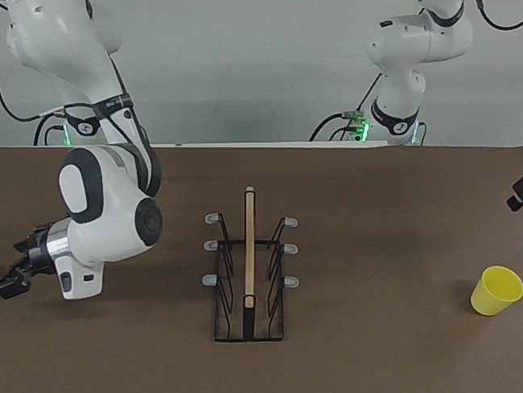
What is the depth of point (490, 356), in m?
0.930
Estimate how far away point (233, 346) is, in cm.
93.6
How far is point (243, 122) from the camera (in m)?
1.993
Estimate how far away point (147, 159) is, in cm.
80.2
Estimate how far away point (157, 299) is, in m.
0.991
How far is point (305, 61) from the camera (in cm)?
177.1
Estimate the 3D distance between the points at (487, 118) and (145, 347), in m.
1.770
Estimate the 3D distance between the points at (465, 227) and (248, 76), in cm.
102.9
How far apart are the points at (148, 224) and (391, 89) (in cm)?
80.3
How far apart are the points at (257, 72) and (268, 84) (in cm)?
7.1
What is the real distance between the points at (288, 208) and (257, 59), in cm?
84.7
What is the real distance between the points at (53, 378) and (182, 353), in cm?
23.4
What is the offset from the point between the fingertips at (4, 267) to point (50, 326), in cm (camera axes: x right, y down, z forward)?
5.5, 11.7, 6.8
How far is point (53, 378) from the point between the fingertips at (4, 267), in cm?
21.8
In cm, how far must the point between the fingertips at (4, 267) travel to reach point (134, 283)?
24.5
